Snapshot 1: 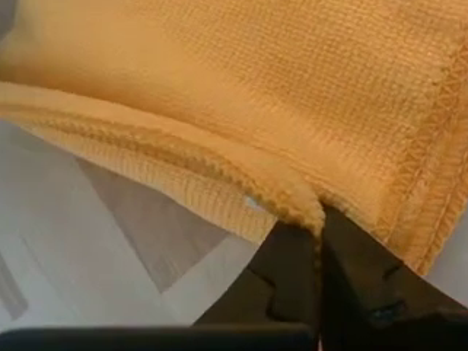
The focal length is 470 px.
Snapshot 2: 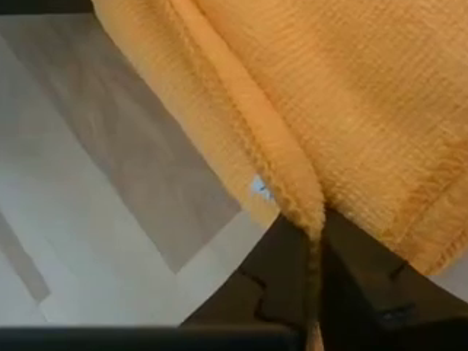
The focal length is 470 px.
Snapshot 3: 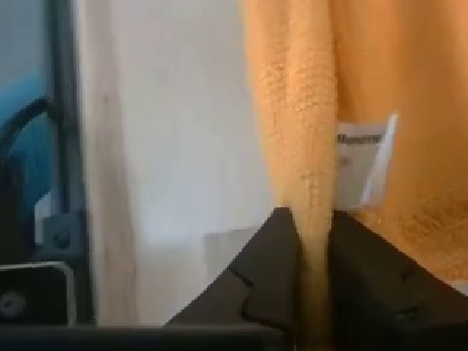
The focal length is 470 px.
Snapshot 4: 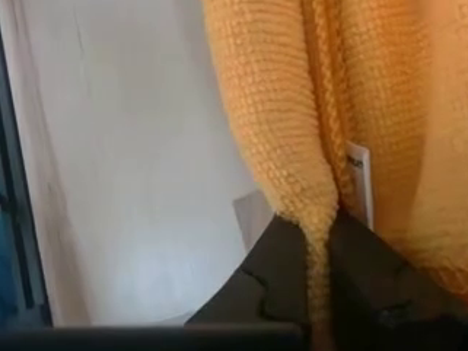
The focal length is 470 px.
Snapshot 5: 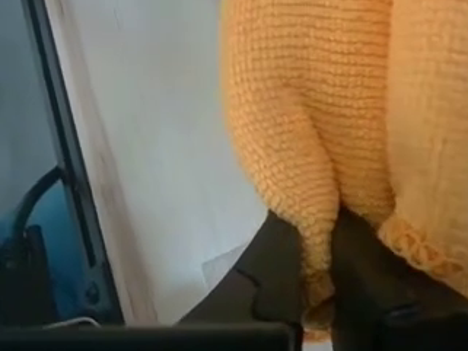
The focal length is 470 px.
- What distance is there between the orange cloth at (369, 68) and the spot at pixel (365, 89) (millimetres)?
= 4
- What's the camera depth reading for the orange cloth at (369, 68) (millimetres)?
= 90
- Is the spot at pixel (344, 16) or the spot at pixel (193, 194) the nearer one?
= spot at pixel (344, 16)
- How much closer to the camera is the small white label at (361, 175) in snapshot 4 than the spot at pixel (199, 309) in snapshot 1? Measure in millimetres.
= 47
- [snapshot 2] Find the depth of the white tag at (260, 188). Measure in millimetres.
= 112
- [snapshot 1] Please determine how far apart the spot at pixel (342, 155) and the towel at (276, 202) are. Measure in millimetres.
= 24
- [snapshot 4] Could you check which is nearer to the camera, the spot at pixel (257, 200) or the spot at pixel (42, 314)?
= spot at pixel (257, 200)
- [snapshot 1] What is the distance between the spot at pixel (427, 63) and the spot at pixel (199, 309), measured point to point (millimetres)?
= 93
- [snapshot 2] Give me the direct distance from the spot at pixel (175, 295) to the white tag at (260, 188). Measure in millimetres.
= 56
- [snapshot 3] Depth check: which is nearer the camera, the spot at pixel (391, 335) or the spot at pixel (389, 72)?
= spot at pixel (391, 335)
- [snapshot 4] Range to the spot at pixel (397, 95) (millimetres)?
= 95
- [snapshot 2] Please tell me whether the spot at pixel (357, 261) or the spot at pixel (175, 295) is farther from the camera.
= spot at pixel (175, 295)
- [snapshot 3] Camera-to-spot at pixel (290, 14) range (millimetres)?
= 108
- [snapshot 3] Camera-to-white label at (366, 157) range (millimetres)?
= 102
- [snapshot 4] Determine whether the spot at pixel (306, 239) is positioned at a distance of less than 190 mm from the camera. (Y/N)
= Y.
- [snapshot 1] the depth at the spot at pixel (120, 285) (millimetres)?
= 154
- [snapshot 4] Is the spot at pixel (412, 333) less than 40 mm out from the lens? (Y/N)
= N.
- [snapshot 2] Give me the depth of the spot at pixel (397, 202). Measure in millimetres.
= 104
